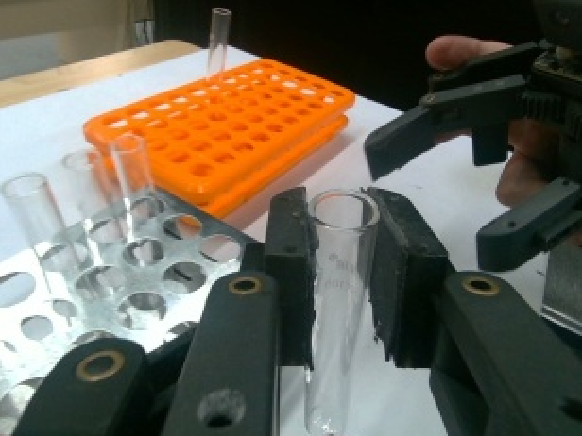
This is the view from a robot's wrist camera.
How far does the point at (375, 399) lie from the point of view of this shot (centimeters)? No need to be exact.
22 centimetres
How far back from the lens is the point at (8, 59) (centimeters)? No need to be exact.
162 centimetres
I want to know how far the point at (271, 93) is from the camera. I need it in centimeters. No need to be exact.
40 centimetres
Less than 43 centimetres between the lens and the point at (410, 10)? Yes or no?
no
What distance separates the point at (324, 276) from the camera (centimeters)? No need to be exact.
9 centimetres
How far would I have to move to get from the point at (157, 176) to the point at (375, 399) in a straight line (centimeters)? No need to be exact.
20 centimetres
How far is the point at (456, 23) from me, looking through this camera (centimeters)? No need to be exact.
96 centimetres
